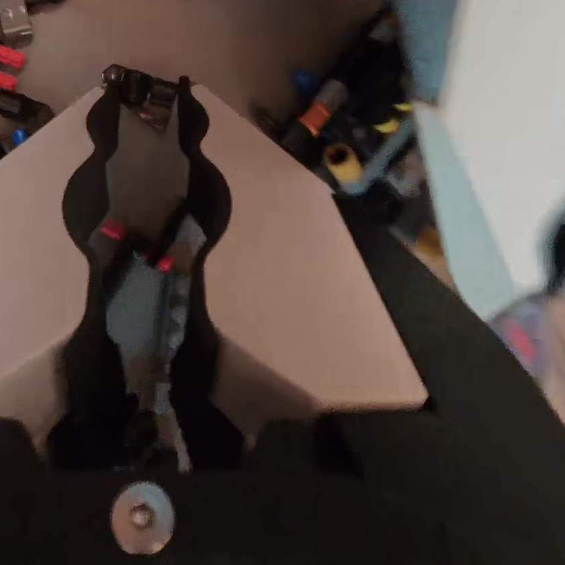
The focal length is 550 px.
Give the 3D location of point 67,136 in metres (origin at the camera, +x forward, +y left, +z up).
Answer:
(0.098, 0.042, 0.028)

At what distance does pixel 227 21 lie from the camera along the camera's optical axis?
0.160m

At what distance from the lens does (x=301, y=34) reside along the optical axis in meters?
0.166

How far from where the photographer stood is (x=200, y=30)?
0.158 meters

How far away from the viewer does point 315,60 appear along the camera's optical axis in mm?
169

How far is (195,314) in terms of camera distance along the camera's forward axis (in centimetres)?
8.3

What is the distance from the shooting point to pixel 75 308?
73 mm

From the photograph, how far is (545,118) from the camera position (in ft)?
0.281

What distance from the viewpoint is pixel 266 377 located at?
7.3cm

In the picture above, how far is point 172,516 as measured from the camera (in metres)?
0.057
